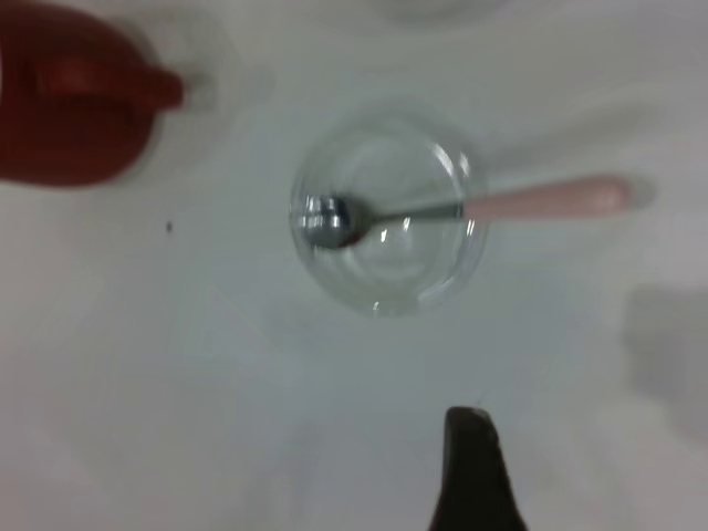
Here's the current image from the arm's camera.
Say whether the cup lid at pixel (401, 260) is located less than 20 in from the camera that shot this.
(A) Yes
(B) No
A
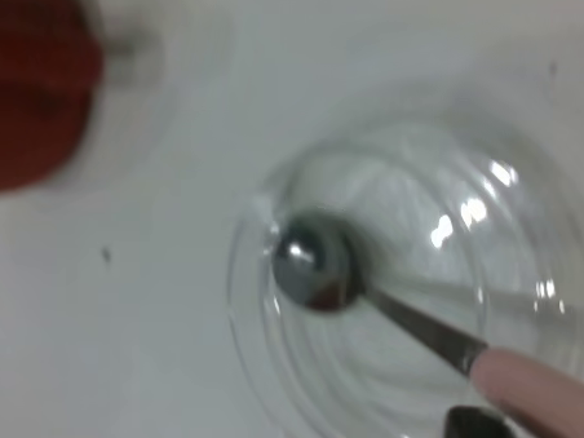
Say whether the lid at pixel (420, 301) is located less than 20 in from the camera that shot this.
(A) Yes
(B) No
A
